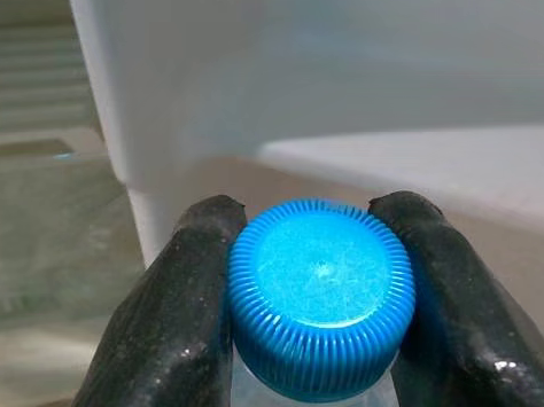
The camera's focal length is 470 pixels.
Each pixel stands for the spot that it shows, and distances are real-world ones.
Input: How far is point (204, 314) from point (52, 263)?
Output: Straight line: 0.452 metres.
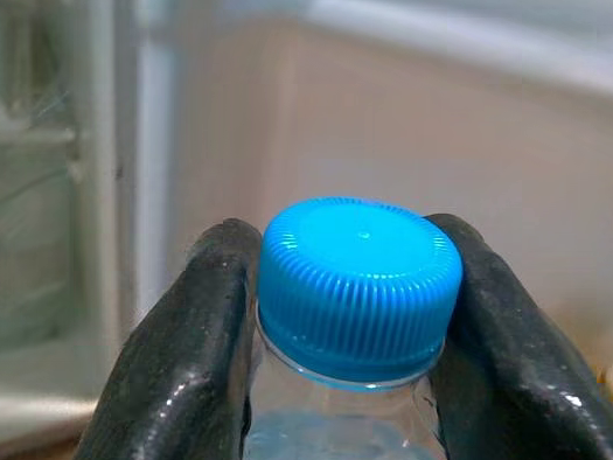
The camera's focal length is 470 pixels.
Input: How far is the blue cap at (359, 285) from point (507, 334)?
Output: Straight line: 0.020 metres.
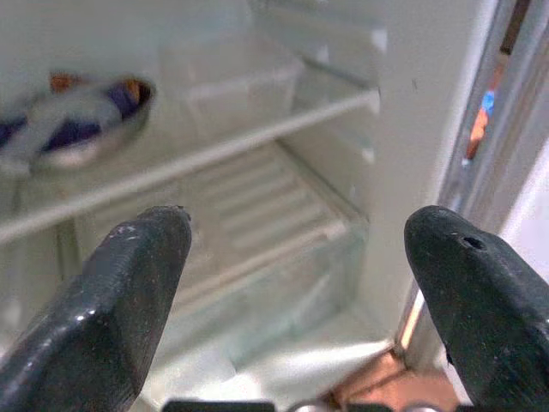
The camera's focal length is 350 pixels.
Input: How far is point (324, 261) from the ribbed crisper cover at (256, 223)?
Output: Straight line: 0.107 metres.
